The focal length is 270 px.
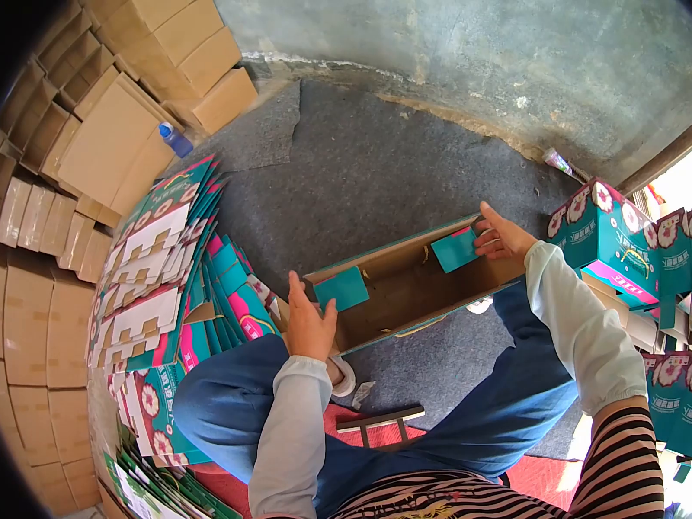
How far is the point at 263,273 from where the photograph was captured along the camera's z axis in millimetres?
773

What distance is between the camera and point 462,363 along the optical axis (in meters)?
0.64

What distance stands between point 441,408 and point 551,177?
0.86m

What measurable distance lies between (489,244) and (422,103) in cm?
68.9

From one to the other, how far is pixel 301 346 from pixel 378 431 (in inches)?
17.73

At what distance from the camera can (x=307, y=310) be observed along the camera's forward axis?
0.38m

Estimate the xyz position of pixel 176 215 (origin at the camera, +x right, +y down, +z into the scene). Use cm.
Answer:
(-46.8, -12.2, 61.8)

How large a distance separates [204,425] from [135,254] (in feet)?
1.98

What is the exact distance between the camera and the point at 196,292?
1.743 ft

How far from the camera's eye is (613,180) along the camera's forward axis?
0.55 m

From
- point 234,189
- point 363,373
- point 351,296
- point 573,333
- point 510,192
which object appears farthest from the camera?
point 234,189

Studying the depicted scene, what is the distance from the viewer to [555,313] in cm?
26.9

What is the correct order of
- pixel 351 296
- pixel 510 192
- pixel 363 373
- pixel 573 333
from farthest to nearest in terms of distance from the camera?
pixel 510 192
pixel 363 373
pixel 351 296
pixel 573 333

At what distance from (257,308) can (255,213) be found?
1.063ft

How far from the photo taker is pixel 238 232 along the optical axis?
2.704 ft

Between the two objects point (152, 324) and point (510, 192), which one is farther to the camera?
point (510, 192)

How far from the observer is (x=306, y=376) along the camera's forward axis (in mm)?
337

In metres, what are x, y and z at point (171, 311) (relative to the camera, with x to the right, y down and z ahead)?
(-0.380, 0.105, 0.479)

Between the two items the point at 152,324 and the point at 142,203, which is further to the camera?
the point at 142,203

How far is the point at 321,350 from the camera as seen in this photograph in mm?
365

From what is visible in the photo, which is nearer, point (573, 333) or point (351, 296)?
point (573, 333)

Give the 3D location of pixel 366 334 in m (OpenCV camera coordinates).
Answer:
(0.052, 0.197, 0.682)

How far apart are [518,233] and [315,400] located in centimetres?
38.8
